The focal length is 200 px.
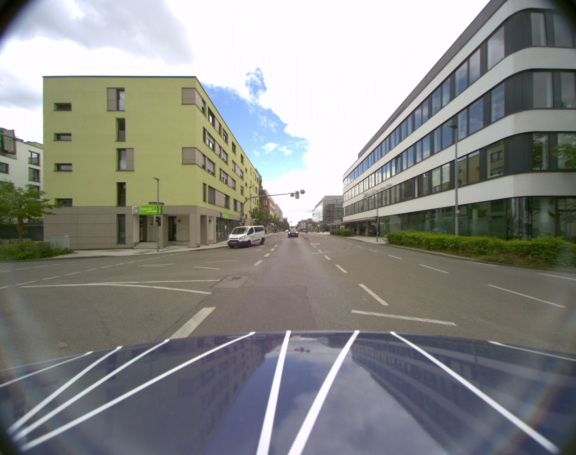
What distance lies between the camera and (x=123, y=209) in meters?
19.0

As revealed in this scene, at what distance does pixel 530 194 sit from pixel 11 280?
25276 mm

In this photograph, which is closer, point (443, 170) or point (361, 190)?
point (443, 170)

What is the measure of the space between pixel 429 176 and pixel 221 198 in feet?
77.2

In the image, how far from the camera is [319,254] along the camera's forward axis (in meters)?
12.4

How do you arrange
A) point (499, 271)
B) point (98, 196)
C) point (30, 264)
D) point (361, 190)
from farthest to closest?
point (361, 190) → point (98, 196) → point (30, 264) → point (499, 271)

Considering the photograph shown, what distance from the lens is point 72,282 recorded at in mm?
7250

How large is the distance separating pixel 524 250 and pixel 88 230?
3087cm

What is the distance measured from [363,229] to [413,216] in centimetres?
2826

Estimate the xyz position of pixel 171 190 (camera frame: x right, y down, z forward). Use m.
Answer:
(-11.04, -3.70, 19.06)

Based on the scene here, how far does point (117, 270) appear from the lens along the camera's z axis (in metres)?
9.05

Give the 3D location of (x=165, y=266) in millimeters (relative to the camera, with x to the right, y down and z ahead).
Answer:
(-6082, 1827, 9975)

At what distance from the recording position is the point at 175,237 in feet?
77.9

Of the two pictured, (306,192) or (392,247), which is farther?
(306,192)

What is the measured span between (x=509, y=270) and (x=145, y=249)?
24994mm

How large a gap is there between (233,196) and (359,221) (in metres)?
25.5

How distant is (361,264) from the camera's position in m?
8.93

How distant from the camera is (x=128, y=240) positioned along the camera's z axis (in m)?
19.1

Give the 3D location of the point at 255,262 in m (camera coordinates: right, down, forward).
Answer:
(-1.80, 1.70, 10.66)

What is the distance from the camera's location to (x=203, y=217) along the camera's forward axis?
21.3 meters

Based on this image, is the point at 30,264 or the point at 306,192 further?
the point at 306,192

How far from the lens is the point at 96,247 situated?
1906 centimetres

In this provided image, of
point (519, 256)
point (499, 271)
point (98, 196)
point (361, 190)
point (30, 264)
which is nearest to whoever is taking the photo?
point (499, 271)
